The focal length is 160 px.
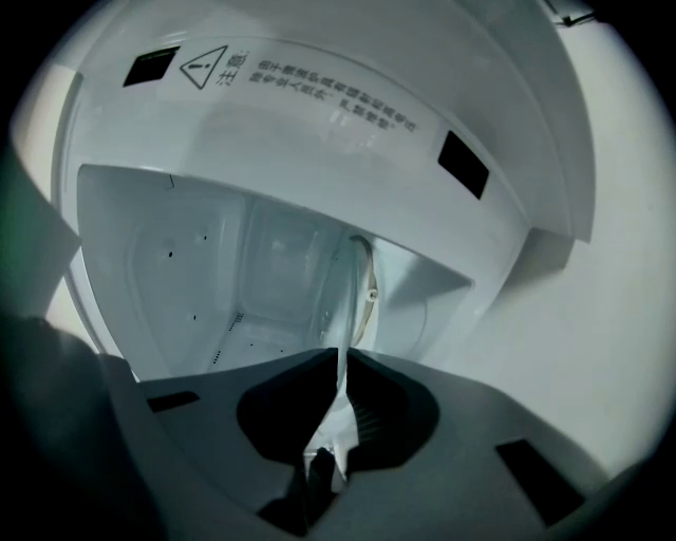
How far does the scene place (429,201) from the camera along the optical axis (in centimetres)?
4.0

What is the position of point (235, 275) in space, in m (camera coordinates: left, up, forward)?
(0.202, -0.012, 0.278)

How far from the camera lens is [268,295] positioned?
31.9 cm

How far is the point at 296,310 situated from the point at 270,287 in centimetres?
7.6

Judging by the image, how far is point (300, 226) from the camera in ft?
0.877

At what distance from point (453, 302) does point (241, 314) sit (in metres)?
0.384

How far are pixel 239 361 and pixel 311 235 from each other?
0.269 metres

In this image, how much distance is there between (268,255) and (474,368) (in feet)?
1.043

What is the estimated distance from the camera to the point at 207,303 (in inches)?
8.41

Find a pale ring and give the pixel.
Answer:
[370, 292]

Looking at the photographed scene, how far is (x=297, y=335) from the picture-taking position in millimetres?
347

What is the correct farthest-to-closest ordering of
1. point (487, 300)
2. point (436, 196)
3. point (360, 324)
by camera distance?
point (360, 324) → point (487, 300) → point (436, 196)

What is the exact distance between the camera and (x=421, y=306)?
10.7 centimetres

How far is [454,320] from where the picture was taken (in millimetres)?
73

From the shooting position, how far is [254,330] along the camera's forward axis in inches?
12.52

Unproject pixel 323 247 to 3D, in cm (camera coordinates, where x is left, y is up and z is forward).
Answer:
(2.8, 3.8, 28.6)

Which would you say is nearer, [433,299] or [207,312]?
[433,299]

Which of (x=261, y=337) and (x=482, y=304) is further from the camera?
(x=261, y=337)
